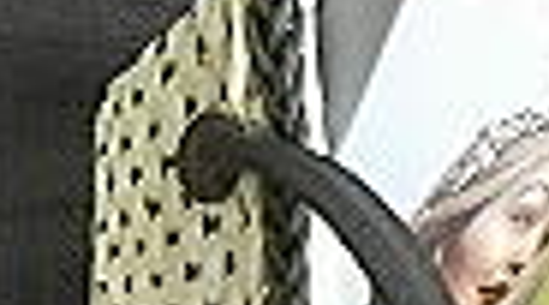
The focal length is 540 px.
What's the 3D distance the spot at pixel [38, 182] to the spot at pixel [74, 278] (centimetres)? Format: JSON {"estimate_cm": 11.0}
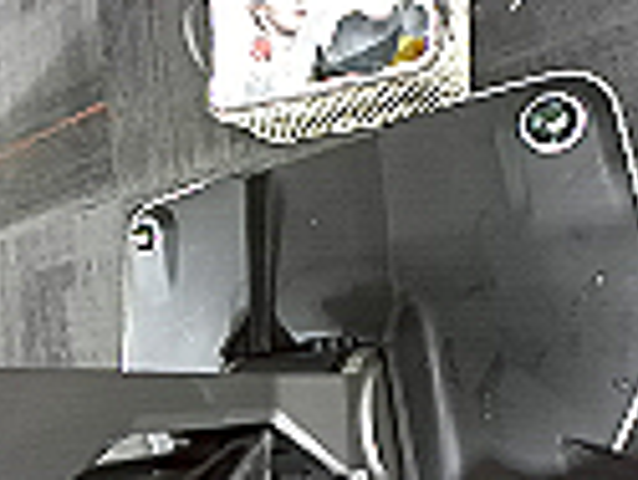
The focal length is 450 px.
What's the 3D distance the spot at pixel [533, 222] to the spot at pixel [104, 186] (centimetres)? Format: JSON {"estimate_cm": 105.4}
